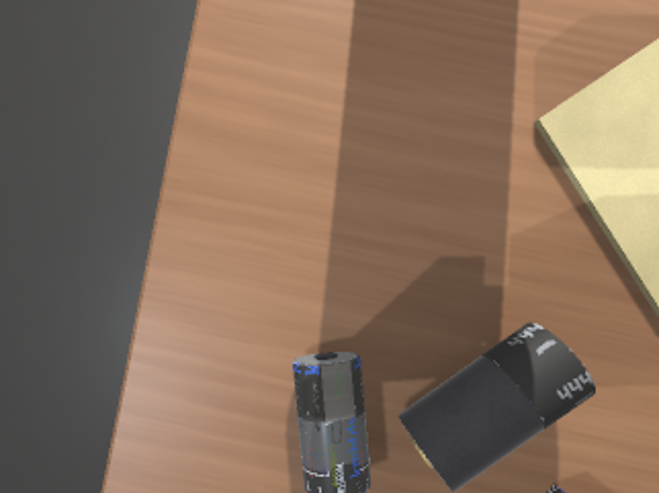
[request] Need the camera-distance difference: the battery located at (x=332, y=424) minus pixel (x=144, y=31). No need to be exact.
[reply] -36 inches
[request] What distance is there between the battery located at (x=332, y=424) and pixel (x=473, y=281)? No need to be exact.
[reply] 3 inches
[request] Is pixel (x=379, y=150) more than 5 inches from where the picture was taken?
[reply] yes
